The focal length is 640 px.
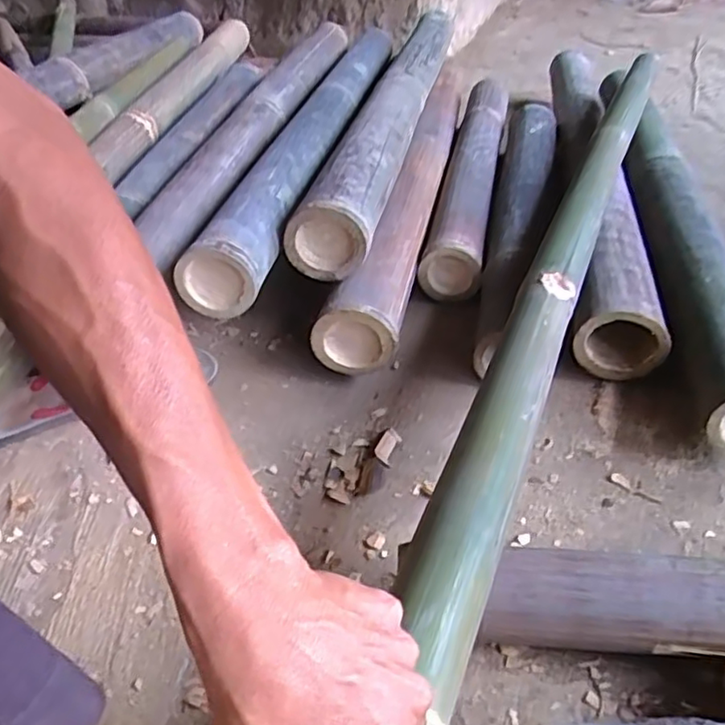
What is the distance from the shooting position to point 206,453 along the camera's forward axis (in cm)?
24.8

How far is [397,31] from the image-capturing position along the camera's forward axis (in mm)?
1331

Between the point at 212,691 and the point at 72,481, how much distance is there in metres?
0.388

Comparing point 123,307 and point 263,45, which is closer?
point 123,307

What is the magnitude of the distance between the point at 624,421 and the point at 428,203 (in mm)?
349

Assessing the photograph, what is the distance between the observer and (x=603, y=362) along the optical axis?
578 mm

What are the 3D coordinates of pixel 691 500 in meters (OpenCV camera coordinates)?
(0.256, 0.108, 0.494)

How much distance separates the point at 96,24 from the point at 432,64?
39.93 inches

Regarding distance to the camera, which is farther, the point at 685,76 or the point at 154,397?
the point at 685,76

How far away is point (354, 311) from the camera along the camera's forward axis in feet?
1.884

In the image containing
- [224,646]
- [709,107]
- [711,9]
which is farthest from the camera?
[711,9]

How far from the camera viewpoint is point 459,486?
390 millimetres

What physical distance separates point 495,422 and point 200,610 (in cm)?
25.3

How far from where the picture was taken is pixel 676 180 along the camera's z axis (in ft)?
2.334

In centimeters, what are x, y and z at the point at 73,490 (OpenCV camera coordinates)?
(-25.0, 11.1, 55.0)

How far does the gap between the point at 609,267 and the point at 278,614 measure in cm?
48.4

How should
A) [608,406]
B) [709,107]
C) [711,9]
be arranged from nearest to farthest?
[608,406] < [709,107] < [711,9]

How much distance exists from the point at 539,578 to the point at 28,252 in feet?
1.099

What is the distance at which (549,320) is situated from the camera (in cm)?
49.7

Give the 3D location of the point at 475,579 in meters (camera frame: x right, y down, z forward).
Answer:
(0.063, 0.120, 0.350)

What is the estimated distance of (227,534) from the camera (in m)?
0.237

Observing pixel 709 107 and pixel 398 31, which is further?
pixel 398 31

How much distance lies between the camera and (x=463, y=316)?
68.6 cm
